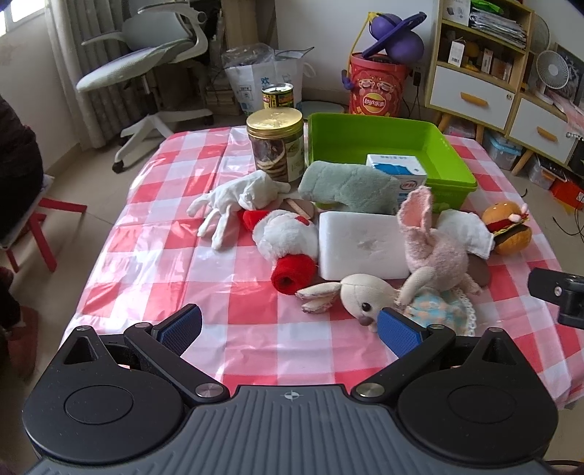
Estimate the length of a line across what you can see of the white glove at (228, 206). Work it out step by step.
True size ≈ 12.4 cm
Endpoints: (198, 231), (267, 174)
Apparent size = sqrt((267 - 198)^2 + (231 - 174)^2) = 89 px
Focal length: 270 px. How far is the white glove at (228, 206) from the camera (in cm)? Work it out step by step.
Depth = focal length * true size / apparent size = 270 * 12.4 / 89 = 37.6 cm
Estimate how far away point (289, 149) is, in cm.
36.7
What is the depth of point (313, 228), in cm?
29.2
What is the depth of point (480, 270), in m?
0.295
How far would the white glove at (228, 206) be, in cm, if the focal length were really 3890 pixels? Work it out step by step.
Depth = focal length * true size / apparent size = 3890 * 12.4 / 89 = 542.0 cm
